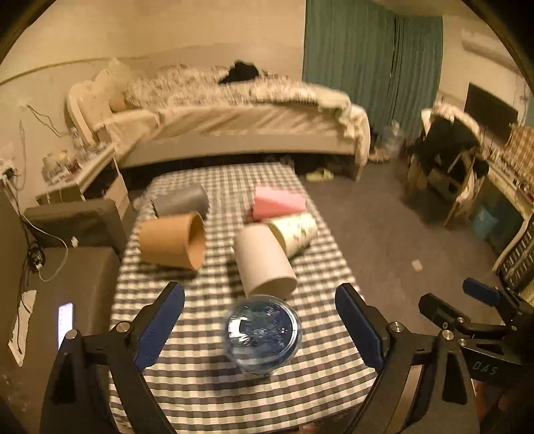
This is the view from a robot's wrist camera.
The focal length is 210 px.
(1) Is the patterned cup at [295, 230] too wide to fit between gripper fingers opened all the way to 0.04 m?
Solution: yes
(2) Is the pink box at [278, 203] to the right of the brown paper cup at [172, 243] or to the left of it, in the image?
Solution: right
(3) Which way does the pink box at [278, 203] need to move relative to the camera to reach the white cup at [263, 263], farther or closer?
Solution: closer
